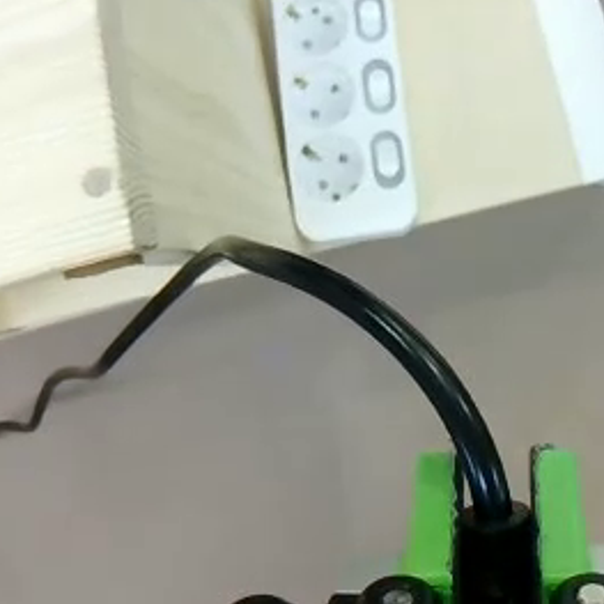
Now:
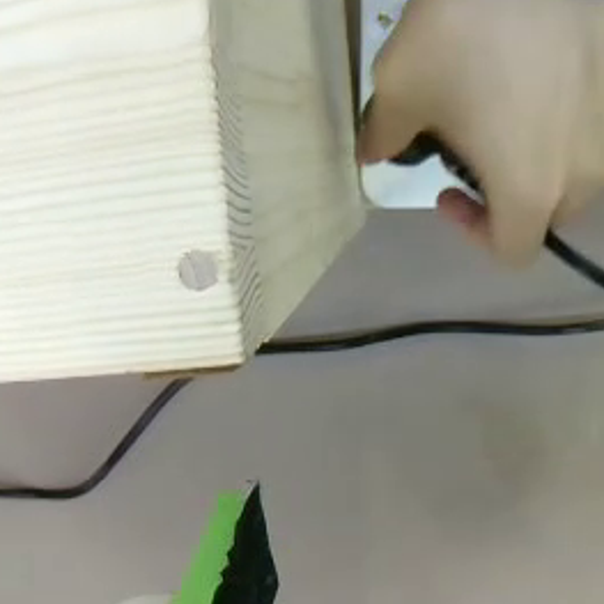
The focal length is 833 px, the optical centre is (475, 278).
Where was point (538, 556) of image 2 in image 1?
hidden
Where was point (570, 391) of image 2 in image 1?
[523, 407]
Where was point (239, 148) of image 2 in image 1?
[130, 106]
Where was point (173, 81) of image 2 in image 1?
[75, 52]
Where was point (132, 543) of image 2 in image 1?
out of view
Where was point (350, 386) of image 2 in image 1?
[317, 428]
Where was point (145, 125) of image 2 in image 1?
[58, 85]
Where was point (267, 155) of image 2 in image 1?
[161, 127]
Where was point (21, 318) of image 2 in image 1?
out of view
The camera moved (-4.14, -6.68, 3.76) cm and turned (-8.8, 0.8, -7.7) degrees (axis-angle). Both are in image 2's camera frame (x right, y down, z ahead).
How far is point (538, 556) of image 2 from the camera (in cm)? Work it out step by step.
Match in image 1: hidden, so can't triangulate
Estimated depth ≈ 53.4 cm
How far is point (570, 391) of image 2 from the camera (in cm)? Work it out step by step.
Match in image 1: (523, 407)
Lens distortion: small
Without the rotation = (523, 407) rotated by (8.8, -0.8, 7.7) degrees = (502, 283)
Disparity in y = 283 - 391 = -108 px
Pixels from centre = 283 - 278 = 5 px
Depth = (focal length · move down - pixels from centre · move ahead) / disparity = (833 · (-6.68) - 5 · 3.76) / (-108) = (-5564.44 - 18.8) / (-108) = -5583.24 / (-108) = 51.7 cm
